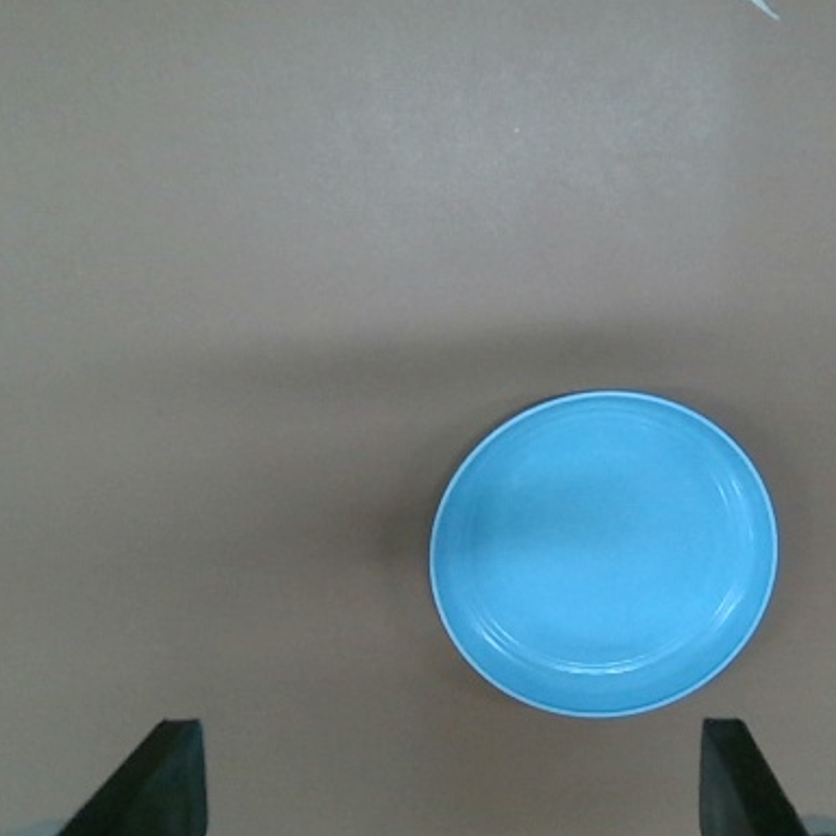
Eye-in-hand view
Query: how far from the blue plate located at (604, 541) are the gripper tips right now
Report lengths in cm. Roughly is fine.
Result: 34
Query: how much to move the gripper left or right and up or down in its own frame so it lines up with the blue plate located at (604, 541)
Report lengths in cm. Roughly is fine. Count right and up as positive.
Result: 7, -4
